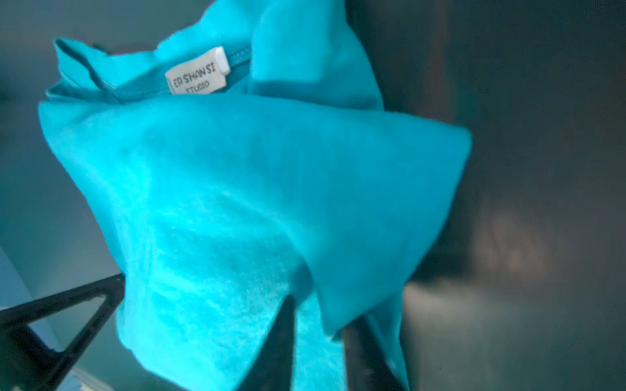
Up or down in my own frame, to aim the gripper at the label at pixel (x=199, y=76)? Up.
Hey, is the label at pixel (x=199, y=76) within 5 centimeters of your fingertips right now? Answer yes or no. No.
